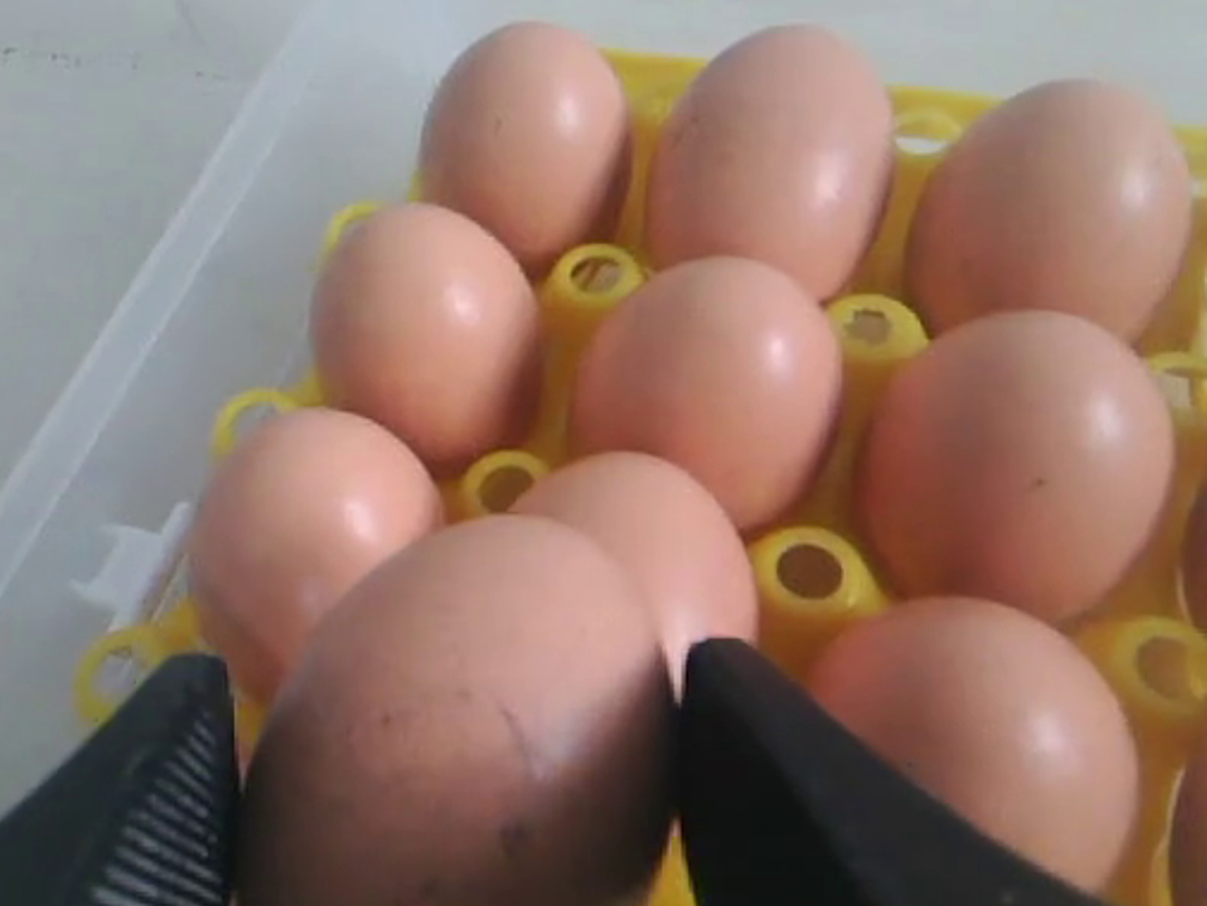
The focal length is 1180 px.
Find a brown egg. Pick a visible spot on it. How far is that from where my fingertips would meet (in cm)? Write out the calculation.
Where the fingertips would meet: at (454, 738), depth ≈ 12.0 cm
Brown egg: at (455, 811), depth ≈ 10.0 cm
Ahead = object depth - fingertip depth = 10.0 - 12.0 = -2.0 cm
Right of the fingertips ≈ 0.0 cm
Down from the fingertips ≈ 0.0 cm
Distance = sqrt(ahead^2 + right^2 + down^2) = sqrt((-2.0)^2 + 0.0^2 + 0.0^2) = 2.0 cm
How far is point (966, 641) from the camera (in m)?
0.133
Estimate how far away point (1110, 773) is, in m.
0.130
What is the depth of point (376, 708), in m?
0.105
